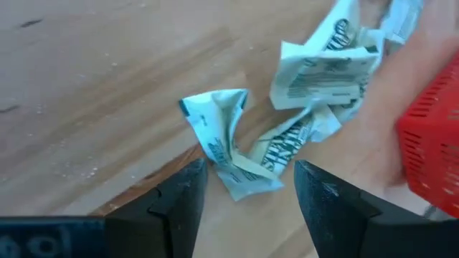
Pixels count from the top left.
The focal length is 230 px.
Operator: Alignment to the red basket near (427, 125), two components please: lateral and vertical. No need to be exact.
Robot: right by 13 centimetres, then up by 0 centimetres
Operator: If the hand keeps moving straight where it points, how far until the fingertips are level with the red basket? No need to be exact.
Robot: 6 centimetres
